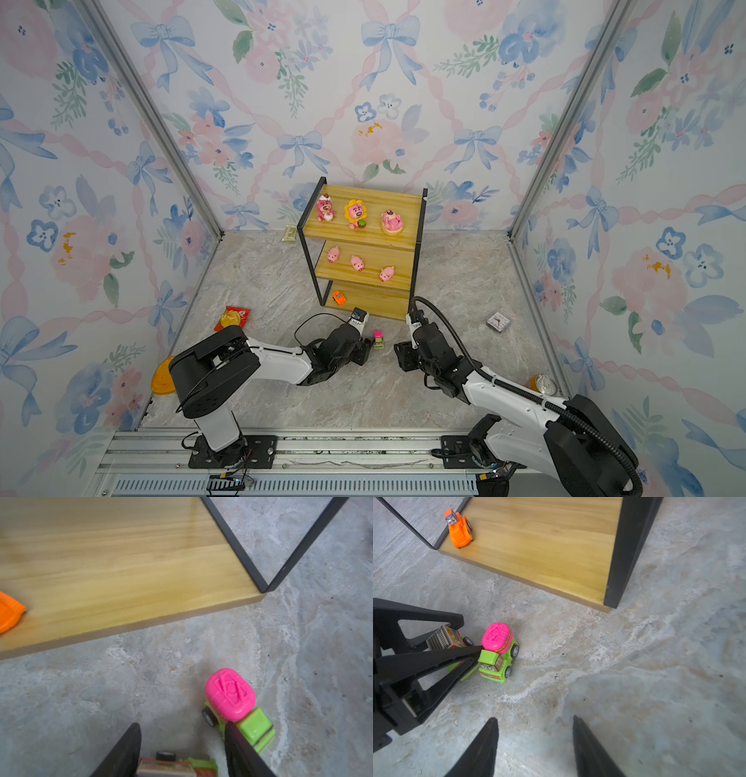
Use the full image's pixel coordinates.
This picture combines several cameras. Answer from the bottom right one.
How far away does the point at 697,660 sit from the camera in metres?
0.148

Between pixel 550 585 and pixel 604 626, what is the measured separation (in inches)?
2.83

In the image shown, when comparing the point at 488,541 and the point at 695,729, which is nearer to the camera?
the point at 695,729

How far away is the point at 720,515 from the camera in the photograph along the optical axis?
18.3cm

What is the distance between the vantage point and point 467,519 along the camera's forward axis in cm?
23.7

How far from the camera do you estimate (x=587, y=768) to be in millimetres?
76

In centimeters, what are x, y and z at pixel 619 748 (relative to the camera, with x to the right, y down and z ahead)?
(4.7, 8.4, 13.6)

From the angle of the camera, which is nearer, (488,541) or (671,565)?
(671,565)

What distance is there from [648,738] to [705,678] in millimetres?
63

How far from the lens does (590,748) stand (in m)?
0.071

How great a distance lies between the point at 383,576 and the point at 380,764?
30.4 cm

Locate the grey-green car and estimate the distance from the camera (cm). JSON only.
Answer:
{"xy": [447, 640], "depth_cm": 14.6}

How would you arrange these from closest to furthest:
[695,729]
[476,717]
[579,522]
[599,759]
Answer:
1. [599,759]
2. [695,729]
3. [476,717]
4. [579,522]

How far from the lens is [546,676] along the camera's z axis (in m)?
0.160

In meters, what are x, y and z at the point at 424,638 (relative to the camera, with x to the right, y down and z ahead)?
(-0.150, 0.001, 0.154)

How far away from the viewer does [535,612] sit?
182 millimetres

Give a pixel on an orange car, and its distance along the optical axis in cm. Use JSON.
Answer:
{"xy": [458, 531], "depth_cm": 19.9}

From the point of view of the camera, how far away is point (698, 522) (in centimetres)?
18.5

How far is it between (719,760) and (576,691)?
0.336 feet
